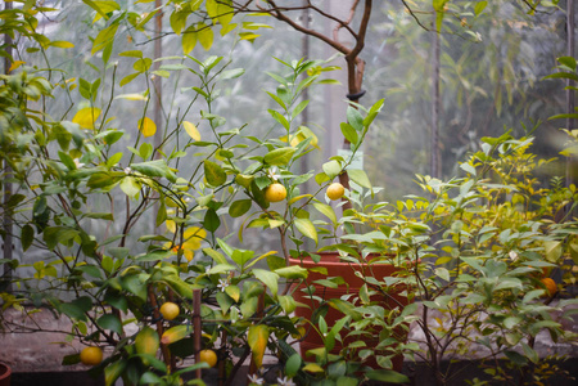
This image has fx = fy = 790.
Of the vertical metal post at x=434, y=102 and the yellow leaf at x=258, y=342, the one with the larger depth is the vertical metal post.
The green leaf at x=156, y=169 and the red plant pot at x=338, y=294 are sixty-five centimetres apart.
The span of the green leaf at x=156, y=169 from edge to edge is three centimetres.
As for the red plant pot at x=338, y=294 and the green leaf at x=156, y=169, the farther away is the red plant pot.
The red plant pot at x=338, y=294 measures twenty-nine centimetres across.
